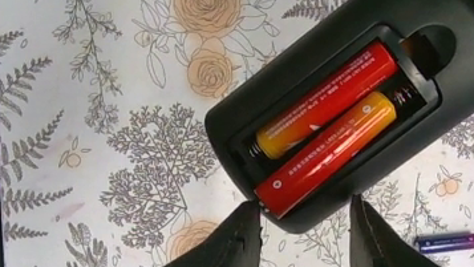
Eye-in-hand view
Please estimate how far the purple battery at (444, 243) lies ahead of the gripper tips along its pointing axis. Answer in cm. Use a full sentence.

The approach depth from the fingertips to the purple battery at (444, 243) is about 8.6 centimetres.

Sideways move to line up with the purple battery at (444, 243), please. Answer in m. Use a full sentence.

Seen from the wrist camera, the purple battery at (444, 243) is offset from the fingertips by 0.087 metres right.

